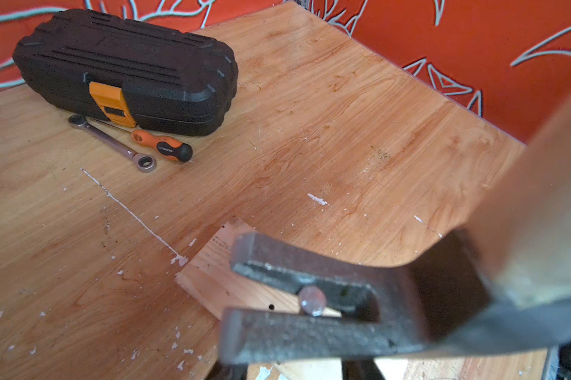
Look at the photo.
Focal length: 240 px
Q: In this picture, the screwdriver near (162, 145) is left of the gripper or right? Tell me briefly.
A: I'm going with left.
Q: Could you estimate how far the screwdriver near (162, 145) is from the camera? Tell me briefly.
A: The camera is 29.7 cm from the screwdriver near (162, 145).
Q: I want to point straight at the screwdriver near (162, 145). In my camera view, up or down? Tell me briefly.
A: Nudge it up.
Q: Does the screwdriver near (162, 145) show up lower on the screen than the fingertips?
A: No.
